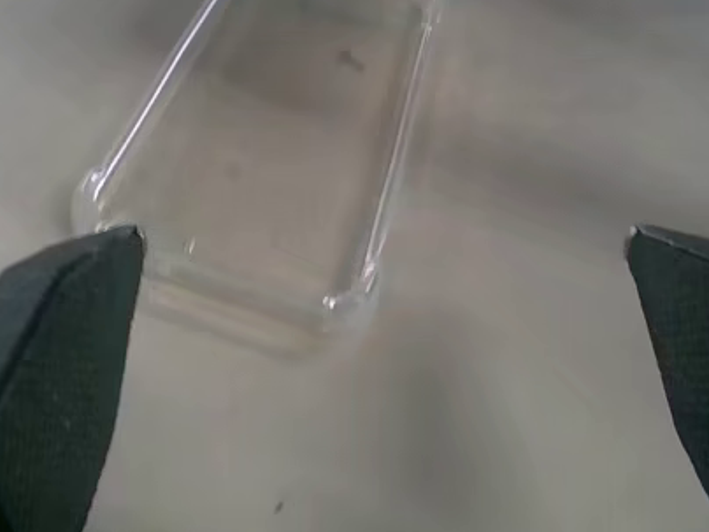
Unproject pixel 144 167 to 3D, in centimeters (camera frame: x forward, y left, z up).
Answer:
(13.7, 4.2, 2.0)

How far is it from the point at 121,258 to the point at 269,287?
1.65 inches

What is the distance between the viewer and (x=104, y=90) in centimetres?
14.5

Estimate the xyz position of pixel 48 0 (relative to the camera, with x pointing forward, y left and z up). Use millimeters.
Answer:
(157, 73, 63)

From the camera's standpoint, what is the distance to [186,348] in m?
0.117

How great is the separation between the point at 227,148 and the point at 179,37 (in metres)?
0.036

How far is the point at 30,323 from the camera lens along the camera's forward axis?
6.5 centimetres

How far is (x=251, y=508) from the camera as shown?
4.06 inches

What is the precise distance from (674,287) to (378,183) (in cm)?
7.5

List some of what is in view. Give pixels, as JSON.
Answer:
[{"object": "clear plastic phone case", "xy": [272, 158]}]

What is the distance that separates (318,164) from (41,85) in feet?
0.200

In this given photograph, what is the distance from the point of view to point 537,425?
122 millimetres

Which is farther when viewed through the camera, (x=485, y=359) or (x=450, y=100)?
(x=450, y=100)

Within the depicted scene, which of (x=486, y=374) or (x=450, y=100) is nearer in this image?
(x=486, y=374)

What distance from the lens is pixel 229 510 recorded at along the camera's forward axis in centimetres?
10.2

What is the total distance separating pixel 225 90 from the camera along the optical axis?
0.156m

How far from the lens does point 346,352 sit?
124 millimetres

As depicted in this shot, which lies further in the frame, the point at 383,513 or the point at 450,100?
the point at 450,100
